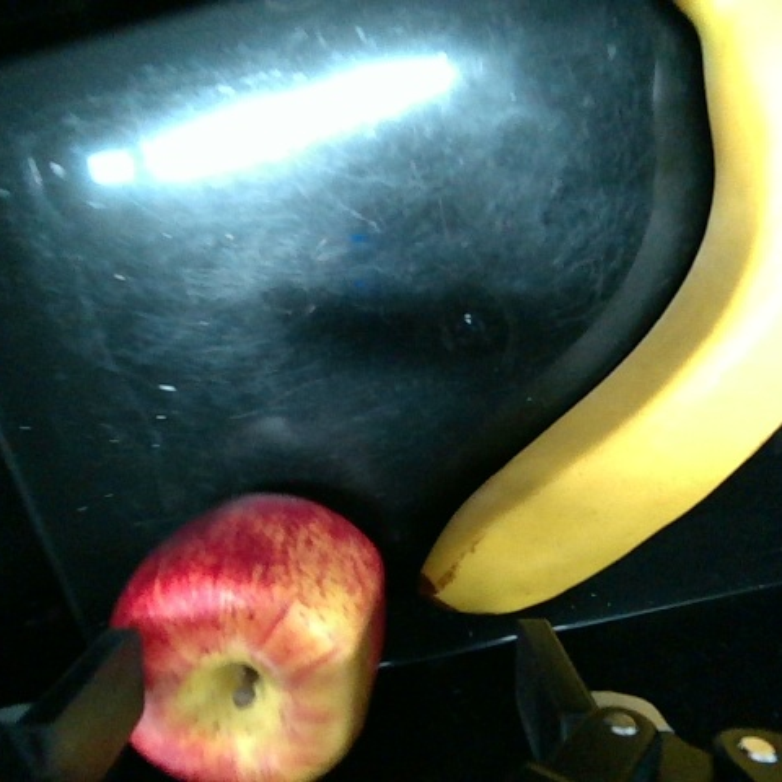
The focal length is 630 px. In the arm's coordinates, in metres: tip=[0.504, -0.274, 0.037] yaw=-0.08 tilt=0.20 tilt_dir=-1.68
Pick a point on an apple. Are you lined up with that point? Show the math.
Apple: pixel (254, 636)
Where the gripper would land: (333, 636)
Offset right in the picture ≈ -0.016 m
Offset up in the picture ≈ 0.013 m
Picture right, in the arm's axes = (cos(yaw), sin(yaw)) = (cos(-0.08), sin(-0.08)) = (0.997, -0.080)
Picture up, in the arm's axes = (-sin(yaw), cos(yaw)) = (0.080, 0.997)
Move = offset right * picture right + offset up * picture up = -0.016 * (0.997, -0.080) + 0.013 * (0.080, 0.997) = (-0.015, 0.014) m
New position = tip + move = (0.504, -0.274) + (-0.015, 0.014) = (0.489, -0.260) m
Length of the move = sqrt((-0.015)^2 + 0.014^2) = 0.021 m
Lined up (within 0.02 m)? 0.021 >= 0.02, so no
